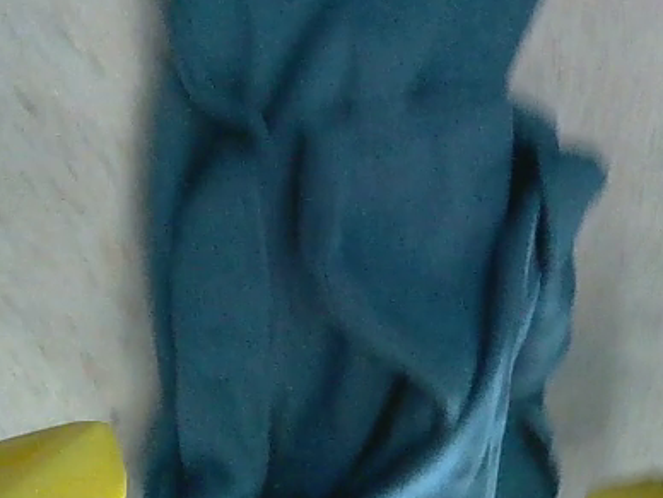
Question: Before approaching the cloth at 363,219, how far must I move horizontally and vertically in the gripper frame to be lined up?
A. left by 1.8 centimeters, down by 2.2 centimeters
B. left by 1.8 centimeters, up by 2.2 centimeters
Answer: A. left by 1.8 centimeters, down by 2.2 centimeters

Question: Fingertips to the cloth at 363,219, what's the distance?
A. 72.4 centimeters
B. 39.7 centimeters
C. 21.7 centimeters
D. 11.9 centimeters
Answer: D. 11.9 centimeters

